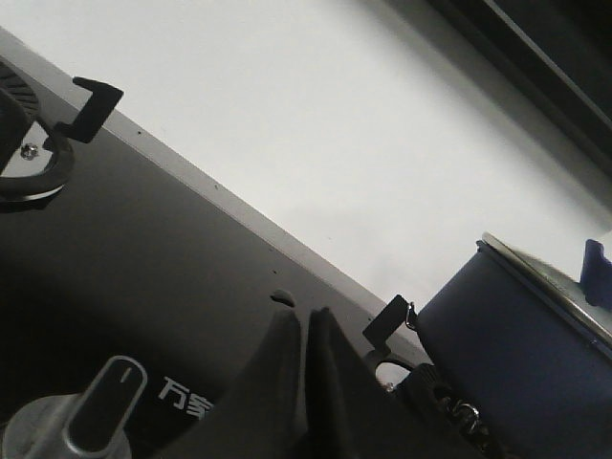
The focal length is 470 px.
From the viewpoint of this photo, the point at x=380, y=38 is fifty-three centimetres away.
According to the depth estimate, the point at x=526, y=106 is fifty-seven centimetres from the camera.
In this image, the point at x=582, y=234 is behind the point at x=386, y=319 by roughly twenty-one centimetres.
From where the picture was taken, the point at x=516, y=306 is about thirty centimetres away.
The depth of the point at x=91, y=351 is twenty-two centimetres.
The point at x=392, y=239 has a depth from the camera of sixty-one centimetres.
